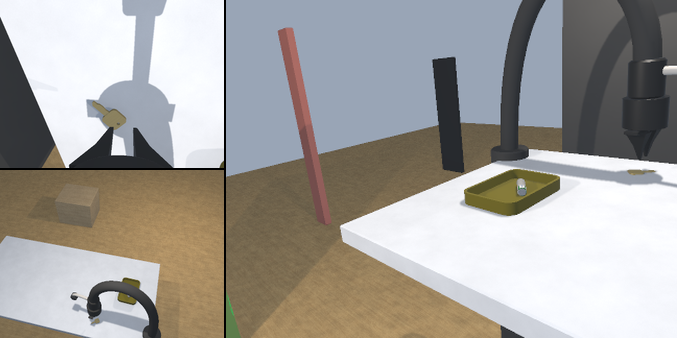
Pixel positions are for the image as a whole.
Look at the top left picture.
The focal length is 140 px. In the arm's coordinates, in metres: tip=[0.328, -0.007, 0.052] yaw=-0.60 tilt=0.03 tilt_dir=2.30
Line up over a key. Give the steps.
Key: pixel (110, 116)
Spot straight below the gripper: (125, 107)
Offset right in the image ≈ -0.016 m
Offset up in the image ≈ -0.011 m
Image right, in the arm's axes = (cos(yaw), sin(yaw)) = (cos(-0.60), sin(-0.60)) = (0.825, -0.565)
Image up, in the arm's axes = (-sin(yaw), cos(yaw)) = (0.565, 0.825)
Move = offset right · image right + offset up · image up = -0.016 · (0.825, -0.565) + (-0.011) · (0.565, 0.825) = (-0.019, 0.000) m
Goal = tip + move = (0.328, -0.007) + (-0.019, 0.000) = (0.309, -0.007) m
Distance to move = √((-0.019)² + 0.000²) = 0.019 m
Lined up before the move (within 0.02 m)? 0.019 < 0.02, so yes
